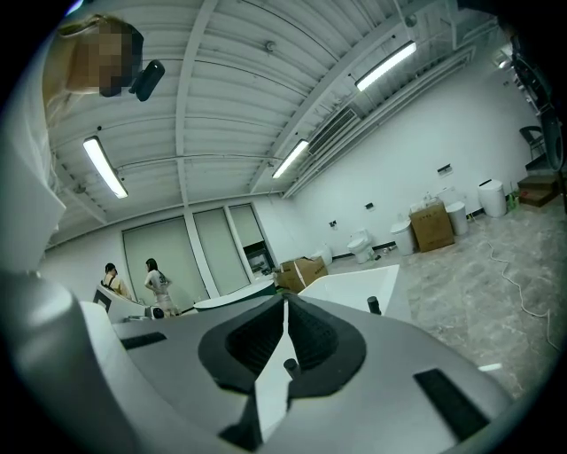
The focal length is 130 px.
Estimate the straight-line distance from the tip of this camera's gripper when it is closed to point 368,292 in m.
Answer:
1.064

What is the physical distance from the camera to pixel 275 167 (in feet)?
10.354

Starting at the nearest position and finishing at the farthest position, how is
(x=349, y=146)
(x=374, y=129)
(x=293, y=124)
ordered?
(x=293, y=124)
(x=374, y=129)
(x=349, y=146)

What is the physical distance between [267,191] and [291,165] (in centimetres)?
106.1

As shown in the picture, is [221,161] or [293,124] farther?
[221,161]

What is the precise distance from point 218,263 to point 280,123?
318.9cm

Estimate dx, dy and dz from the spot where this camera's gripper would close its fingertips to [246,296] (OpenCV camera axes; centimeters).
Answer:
(-52.0, 90.0, 157.8)

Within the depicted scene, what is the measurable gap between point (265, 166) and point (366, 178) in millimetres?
2300

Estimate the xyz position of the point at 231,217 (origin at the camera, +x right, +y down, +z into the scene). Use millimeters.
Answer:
(-1388, -249, 3337)

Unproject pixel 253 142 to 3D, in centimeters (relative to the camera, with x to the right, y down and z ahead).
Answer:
(-57.4, -156.1, 218.7)

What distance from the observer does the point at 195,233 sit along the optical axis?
2747mm

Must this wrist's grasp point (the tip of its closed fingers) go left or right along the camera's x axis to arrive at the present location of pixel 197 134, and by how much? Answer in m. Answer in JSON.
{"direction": "left", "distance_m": 1.274}

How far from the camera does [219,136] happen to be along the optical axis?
1736 mm

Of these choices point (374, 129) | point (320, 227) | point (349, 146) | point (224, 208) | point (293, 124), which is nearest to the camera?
point (293, 124)

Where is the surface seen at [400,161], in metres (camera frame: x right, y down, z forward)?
(2.330, -1.318, 2.035)

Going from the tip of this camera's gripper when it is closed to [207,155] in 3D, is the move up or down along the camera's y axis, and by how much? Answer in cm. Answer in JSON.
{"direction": "up", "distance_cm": 116.2}

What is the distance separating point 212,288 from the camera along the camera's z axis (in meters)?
2.566

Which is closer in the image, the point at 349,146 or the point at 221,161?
the point at 221,161

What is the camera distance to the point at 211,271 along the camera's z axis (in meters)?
2.771

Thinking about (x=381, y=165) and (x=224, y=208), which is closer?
(x=381, y=165)

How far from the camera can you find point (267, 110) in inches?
64.35

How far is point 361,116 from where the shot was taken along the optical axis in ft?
7.384

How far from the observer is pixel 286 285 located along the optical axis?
114.89 inches

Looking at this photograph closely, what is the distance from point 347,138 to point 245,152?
213.7 cm

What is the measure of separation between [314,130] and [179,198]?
3302mm

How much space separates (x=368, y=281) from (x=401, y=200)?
2446 millimetres

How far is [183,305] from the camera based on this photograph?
2225 millimetres
